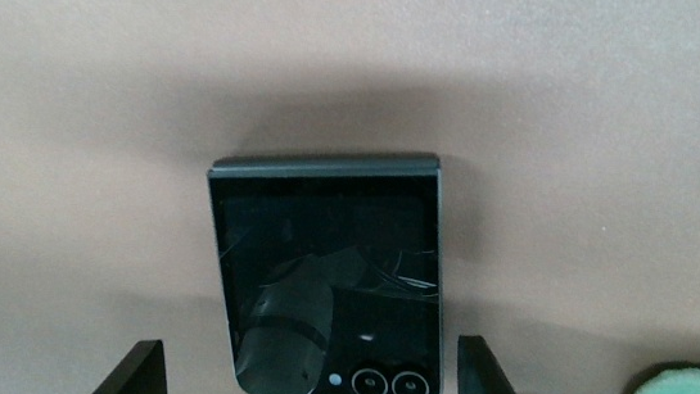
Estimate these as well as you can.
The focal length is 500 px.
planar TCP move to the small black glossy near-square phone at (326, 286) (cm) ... right by 1, up by 2
